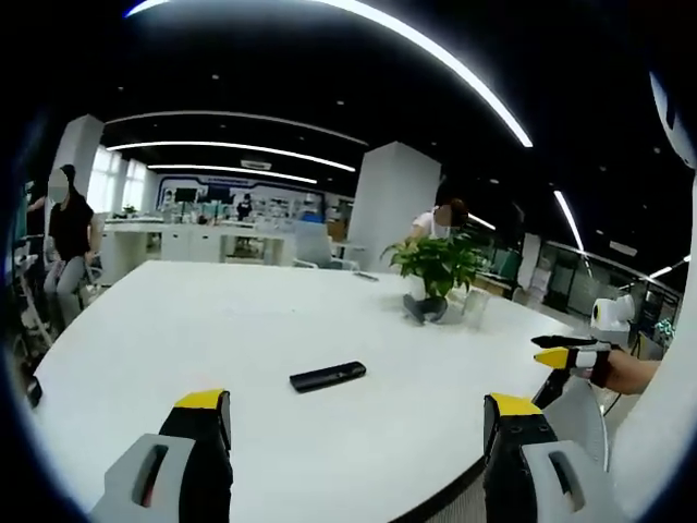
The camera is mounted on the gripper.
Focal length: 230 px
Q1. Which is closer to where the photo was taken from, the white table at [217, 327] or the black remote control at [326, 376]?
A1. The black remote control.

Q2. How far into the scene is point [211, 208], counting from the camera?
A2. 354 centimetres.

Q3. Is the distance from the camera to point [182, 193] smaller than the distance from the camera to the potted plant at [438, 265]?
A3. Nope.

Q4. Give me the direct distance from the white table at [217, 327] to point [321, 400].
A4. 31 centimetres.

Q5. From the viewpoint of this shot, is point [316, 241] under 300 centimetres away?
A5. Yep.

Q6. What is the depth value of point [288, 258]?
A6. 250 centimetres.

